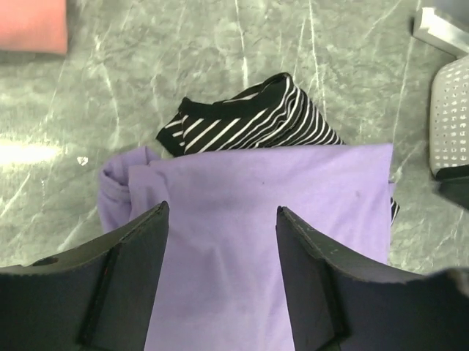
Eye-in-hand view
depth at the striped cloth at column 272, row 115 - 23.0 centimetres
the white perforated basket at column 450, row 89 observed depth - 41.5 centimetres
the striped cloth left-right offset from the fingertips - 3.6 centimetres right
lateral correction for the white perforated basket - Right
